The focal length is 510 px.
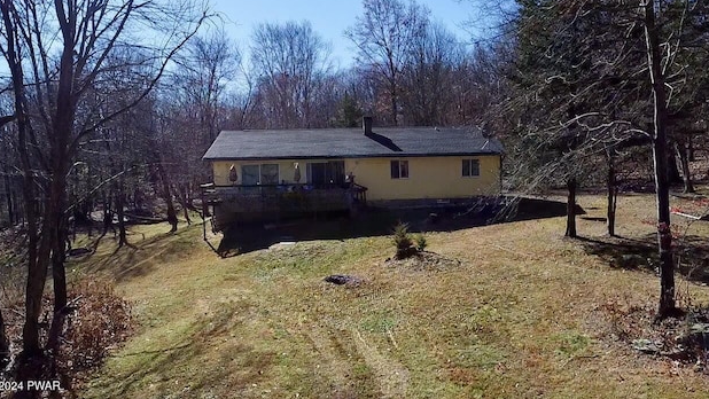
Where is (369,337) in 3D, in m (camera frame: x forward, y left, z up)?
(9.26, -0.28, -2.51)

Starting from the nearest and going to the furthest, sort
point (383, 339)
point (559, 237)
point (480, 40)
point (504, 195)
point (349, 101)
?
1. point (480, 40)
2. point (383, 339)
3. point (504, 195)
4. point (559, 237)
5. point (349, 101)

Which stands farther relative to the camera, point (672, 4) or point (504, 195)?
point (504, 195)

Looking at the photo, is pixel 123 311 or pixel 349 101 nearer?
pixel 123 311

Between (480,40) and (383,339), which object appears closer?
(480,40)

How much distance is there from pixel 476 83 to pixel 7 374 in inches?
1209

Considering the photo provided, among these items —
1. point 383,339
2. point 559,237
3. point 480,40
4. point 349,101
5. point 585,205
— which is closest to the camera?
point 480,40

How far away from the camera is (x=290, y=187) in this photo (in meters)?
22.1

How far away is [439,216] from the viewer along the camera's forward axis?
22.0 meters

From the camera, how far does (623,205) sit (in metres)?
21.4

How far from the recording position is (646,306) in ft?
30.5

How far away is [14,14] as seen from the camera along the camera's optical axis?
9423 millimetres

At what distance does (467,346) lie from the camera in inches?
332

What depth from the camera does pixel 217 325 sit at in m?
10.8

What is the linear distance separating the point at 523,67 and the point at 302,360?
10.6m

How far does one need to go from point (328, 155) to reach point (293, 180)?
2.00m

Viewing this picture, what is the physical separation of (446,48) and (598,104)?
99.7 feet

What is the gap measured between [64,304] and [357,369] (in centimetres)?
844

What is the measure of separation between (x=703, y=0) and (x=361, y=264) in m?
10.3

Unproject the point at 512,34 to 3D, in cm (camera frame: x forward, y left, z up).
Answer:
(809, -251, 262)

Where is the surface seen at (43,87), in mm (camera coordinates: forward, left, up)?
(12375, 7588, 2726)

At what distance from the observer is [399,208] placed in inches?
928

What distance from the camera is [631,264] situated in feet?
41.9
